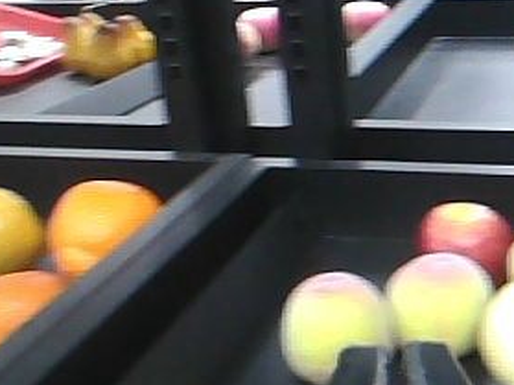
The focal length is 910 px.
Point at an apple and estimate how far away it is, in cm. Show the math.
Position in the image: (338, 310)
Endpoints: (281, 349), (382, 295)
Apparent size = √((382 − 281)² + (349 − 295)²) = 115 px
Real size ≈ 7.7 cm
Distance = focal length × real size / apparent size = 910 × 7.7 / 115 = 60.9 cm
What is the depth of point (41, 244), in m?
0.820
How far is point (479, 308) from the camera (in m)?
0.642
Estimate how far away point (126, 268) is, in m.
0.673
